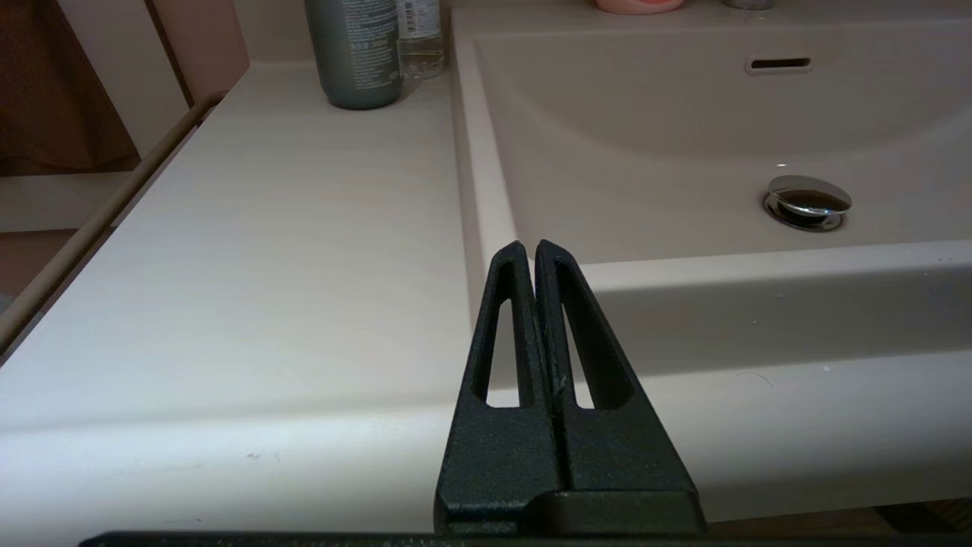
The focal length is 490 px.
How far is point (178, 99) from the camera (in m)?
0.549
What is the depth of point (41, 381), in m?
0.220
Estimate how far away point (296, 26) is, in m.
0.511
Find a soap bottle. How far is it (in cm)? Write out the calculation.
Pixel: (352, 25)
Opposite edges: (315, 56), (397, 50)
Apparent span = √((397 − 315)² + (56 − 50)²) = 82 px
Actual span ≈ 6.8 cm
Distance from the camera = focal length × actual span ÷ apparent span = 490 × 6.8 ÷ 82 = 40.6 cm
